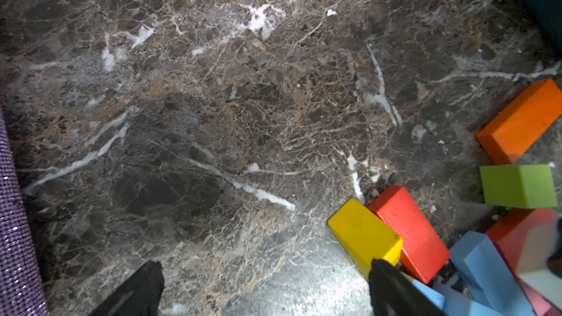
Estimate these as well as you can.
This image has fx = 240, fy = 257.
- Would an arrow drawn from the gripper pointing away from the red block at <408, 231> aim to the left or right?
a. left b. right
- a
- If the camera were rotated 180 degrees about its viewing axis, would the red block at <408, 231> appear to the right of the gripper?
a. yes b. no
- b
